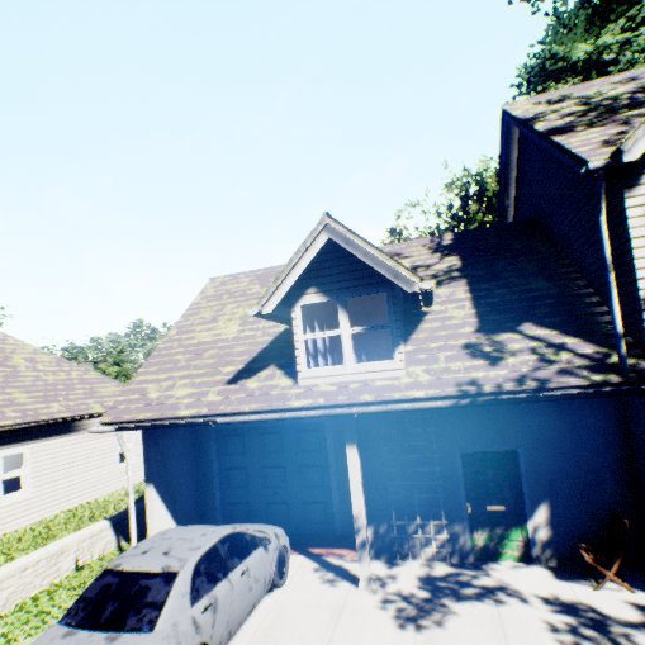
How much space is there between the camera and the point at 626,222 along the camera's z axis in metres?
6.82

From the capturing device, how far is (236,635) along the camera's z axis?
6.12 meters

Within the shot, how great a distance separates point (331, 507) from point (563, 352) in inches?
253

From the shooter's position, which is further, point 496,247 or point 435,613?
point 496,247

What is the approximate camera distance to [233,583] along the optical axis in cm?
593

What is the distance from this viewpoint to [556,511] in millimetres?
7630

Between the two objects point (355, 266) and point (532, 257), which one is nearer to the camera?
point (355, 266)

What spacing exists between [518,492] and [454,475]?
1224 millimetres

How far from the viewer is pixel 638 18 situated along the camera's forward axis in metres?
27.8

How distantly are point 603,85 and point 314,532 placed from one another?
1390cm

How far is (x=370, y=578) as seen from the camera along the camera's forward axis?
7.26 m

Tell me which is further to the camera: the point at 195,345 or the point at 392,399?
the point at 195,345

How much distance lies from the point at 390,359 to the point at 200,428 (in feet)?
20.0

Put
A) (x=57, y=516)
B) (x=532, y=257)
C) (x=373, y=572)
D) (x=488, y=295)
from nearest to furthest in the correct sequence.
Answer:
1. (x=373, y=572)
2. (x=488, y=295)
3. (x=532, y=257)
4. (x=57, y=516)

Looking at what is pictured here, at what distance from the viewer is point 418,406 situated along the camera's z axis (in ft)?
22.6

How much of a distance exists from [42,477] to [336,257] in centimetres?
1334

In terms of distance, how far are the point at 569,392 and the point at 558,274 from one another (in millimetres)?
3694

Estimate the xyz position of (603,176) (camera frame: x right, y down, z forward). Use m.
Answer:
(4.39, -2.25, 6.64)

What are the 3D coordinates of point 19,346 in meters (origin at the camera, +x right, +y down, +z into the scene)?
(-13.27, 1.10, 17.36)

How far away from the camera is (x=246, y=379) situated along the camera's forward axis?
8774mm

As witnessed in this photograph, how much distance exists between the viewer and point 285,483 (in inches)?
409

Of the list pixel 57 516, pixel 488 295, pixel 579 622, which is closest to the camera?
pixel 579 622

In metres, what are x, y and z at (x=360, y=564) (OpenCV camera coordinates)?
(0.70, 4.50, 7.25)
